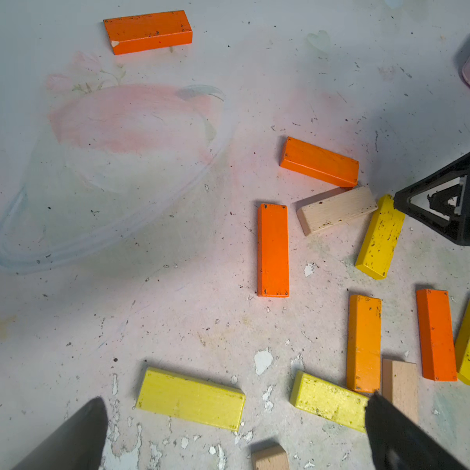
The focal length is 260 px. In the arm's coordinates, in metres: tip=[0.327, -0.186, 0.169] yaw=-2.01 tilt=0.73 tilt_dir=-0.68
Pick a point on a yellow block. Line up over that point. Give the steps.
Yellow block: at (177, 395)
Where the gripper would land: (201, 348)
Gap right in the image ≈ -0.020 m
Gap up in the image ≈ -0.034 m
Image right, in the arm's axes = (cos(yaw), sin(yaw)) = (cos(-2.01), sin(-2.01)) = (-0.425, -0.905)
Image up, in the arm's axes = (-sin(yaw), cos(yaw)) = (0.905, -0.425)
Move = gap right × image right + gap up × image up = -0.020 × (-0.425, -0.905) + (-0.034) × (0.905, -0.425) = (-0.022, 0.033) m
New position = tip + move = (0.327, -0.186) + (-0.022, 0.033) = (0.305, -0.153) m
Distance to move = √((-0.022)² + 0.033²) = 0.040 m
Lined up to begin with (within 0.02 m)? 0.040 ≥ 0.02, so no
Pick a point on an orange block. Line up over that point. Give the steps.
Orange block: at (310, 160)
Where the gripper would land: (201, 348)
Gap right in the image ≈ 0.110 m
Gap up in the image ≈ 0.181 m
Image right, in the arm's axes = (cos(yaw), sin(yaw)) = (cos(-2.01), sin(-2.01)) = (-0.425, -0.905)
Image up, in the arm's axes = (-sin(yaw), cos(yaw)) = (0.905, -0.425)
Move = gap right × image right + gap up × image up = 0.110 × (-0.425, -0.905) + 0.181 × (0.905, -0.425) = (0.117, -0.176) m
New position = tip + move = (0.327, -0.186) + (0.117, -0.176) = (0.444, -0.362) m
Distance to move = √(0.117² + (-0.176)²) = 0.211 m
Lined up to begin with (within 0.02 m)? 0.211 ≥ 0.02, so no
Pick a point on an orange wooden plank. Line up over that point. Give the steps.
Orange wooden plank: at (271, 214)
Where the gripper would land: (201, 348)
Gap right in the image ≈ 0.066 m
Gap up in the image ≈ 0.121 m
Image right, in the arm's axes = (cos(yaw), sin(yaw)) = (cos(-2.01), sin(-2.01)) = (-0.425, -0.905)
Image up, in the arm's axes = (-sin(yaw), cos(yaw)) = (0.905, -0.425)
Move = gap right × image right + gap up × image up = 0.066 × (-0.425, -0.905) + 0.121 × (0.905, -0.425) = (0.081, -0.111) m
New position = tip + move = (0.327, -0.186) + (0.081, -0.111) = (0.408, -0.297) m
Distance to move = √(0.081² + (-0.111)²) = 0.137 m
Lined up to begin with (within 0.02 m)? 0.137 ≥ 0.02, so no
